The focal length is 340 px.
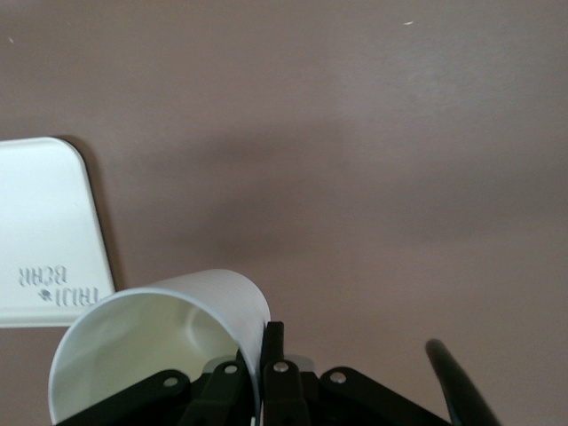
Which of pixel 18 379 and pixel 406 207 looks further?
pixel 18 379

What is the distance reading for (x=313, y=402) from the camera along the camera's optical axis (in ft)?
0.351

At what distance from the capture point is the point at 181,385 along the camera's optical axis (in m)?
0.107

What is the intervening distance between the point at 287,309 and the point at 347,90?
23.8 centimetres

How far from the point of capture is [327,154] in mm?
335

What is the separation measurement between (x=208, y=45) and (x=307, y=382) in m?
0.307

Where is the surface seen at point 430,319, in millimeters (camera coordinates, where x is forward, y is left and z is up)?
(368, -156, -114)

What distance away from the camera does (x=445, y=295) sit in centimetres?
35.9

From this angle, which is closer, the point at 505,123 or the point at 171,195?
the point at 505,123

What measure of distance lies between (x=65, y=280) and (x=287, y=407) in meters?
0.409

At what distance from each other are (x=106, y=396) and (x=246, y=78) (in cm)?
27.6

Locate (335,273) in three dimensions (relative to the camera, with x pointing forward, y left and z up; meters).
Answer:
(0.366, -0.053, -0.063)

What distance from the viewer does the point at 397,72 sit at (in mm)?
309

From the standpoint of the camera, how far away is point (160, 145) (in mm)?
350

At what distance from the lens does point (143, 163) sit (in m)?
0.357

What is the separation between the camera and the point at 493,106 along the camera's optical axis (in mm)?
307

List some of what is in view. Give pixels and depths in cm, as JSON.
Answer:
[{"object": "cup", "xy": [150, 342], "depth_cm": 17.5}]

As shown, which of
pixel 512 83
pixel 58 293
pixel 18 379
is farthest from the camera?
pixel 18 379
